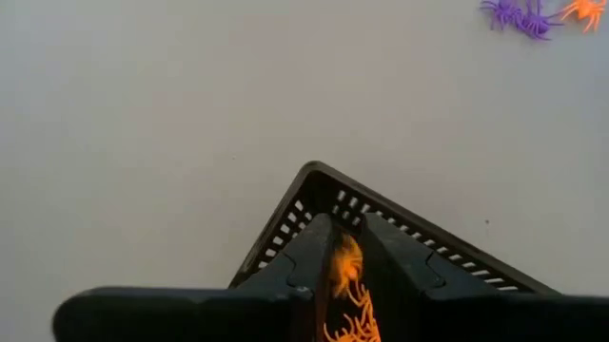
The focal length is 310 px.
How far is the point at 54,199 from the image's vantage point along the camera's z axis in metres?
0.206

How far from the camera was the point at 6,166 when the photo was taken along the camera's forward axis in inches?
8.39

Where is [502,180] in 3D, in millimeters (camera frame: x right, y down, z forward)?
(128, 4, 201)

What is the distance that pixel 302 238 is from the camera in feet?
0.272

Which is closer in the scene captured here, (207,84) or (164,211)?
(164,211)

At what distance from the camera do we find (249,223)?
0.198 metres

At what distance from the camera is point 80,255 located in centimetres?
19.6

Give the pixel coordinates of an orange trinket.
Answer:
(347, 269)

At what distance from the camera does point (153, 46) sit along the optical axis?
0.235m

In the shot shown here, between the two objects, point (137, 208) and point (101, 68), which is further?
point (101, 68)

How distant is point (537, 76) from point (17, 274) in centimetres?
37.6

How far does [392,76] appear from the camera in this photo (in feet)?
0.731

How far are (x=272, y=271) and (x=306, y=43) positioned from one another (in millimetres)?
205

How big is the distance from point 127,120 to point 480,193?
0.811 feet

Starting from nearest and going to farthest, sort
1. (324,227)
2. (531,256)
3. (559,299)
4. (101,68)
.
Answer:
(559,299) → (324,227) → (531,256) → (101,68)

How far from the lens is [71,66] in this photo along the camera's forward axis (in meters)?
0.233

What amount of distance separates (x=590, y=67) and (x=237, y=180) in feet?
0.865

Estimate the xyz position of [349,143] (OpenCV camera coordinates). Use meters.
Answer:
(0.029, -0.021, 0.210)
